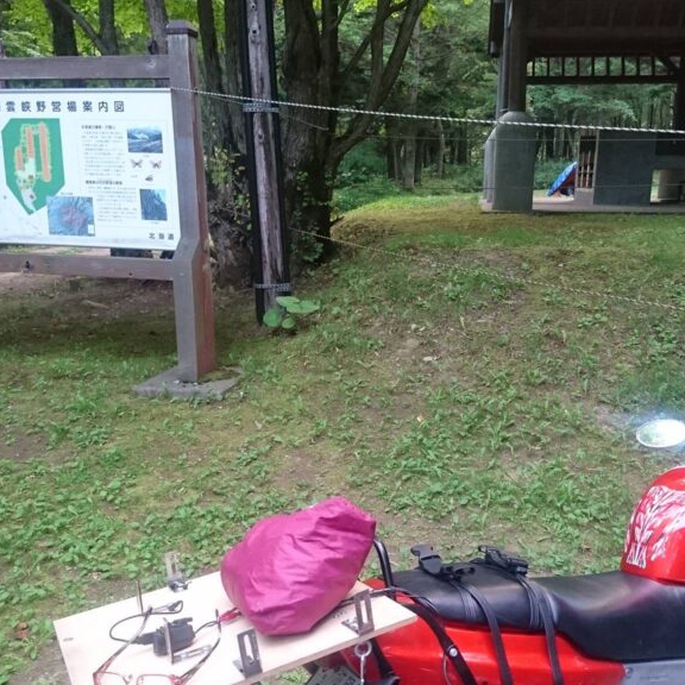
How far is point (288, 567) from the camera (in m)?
1.646
